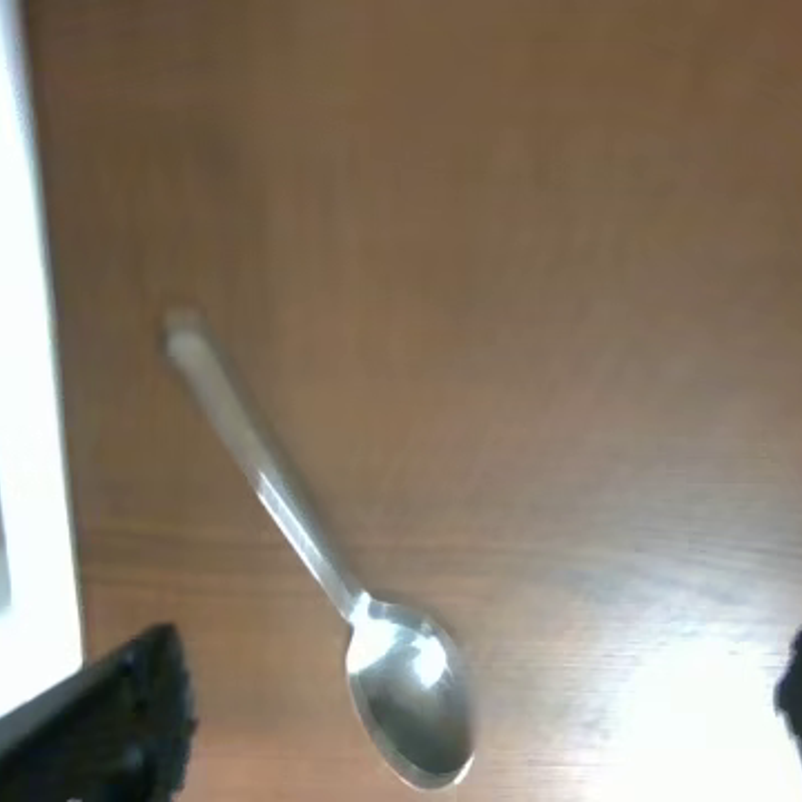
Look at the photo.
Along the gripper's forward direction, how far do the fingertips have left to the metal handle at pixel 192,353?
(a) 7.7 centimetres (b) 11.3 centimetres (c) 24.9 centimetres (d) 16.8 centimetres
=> d
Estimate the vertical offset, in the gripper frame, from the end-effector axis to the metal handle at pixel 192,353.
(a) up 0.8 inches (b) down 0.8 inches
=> b
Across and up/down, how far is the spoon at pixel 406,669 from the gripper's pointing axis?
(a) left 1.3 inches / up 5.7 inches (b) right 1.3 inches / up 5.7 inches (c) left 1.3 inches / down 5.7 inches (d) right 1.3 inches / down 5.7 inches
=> c
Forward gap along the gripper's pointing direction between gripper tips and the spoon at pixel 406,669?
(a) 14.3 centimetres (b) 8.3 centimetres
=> a
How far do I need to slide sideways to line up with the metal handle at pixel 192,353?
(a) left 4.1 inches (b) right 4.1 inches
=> a
